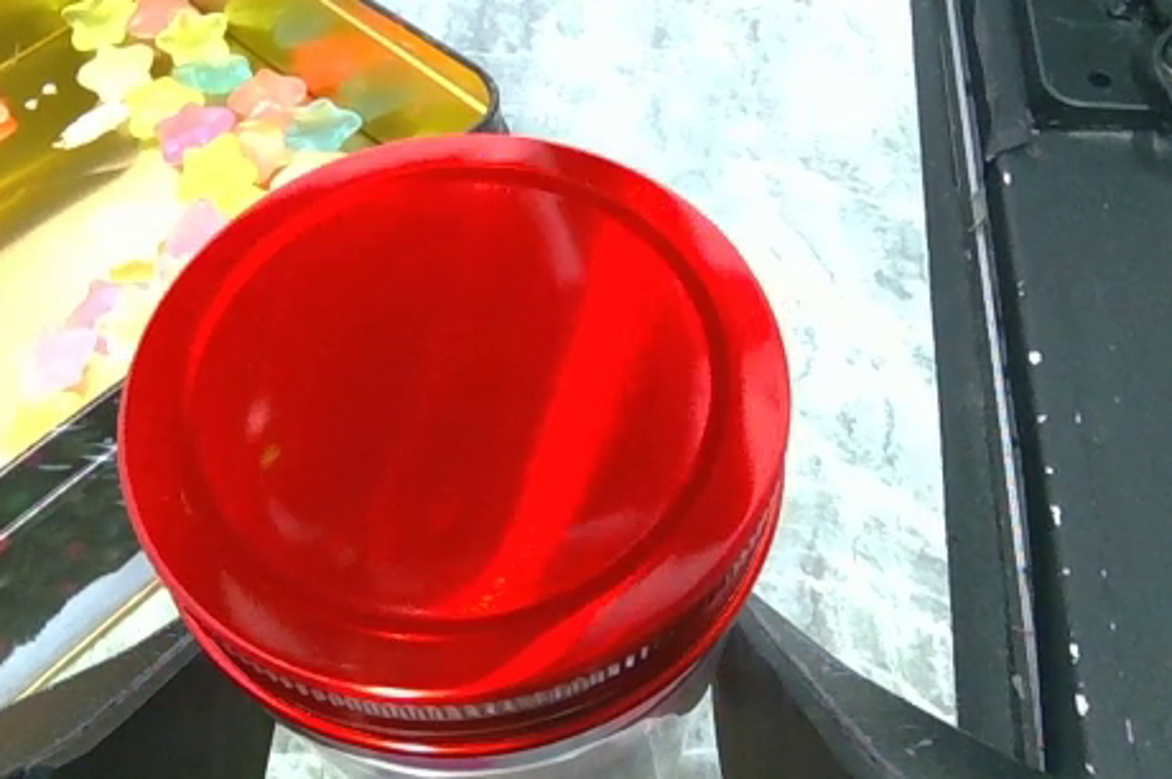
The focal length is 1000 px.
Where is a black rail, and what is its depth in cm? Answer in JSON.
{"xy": [984, 383], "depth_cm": 23.4}
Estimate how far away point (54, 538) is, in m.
0.18
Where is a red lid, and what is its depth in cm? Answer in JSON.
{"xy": [457, 408], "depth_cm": 8.8}
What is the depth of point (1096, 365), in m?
0.23
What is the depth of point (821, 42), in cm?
28.9
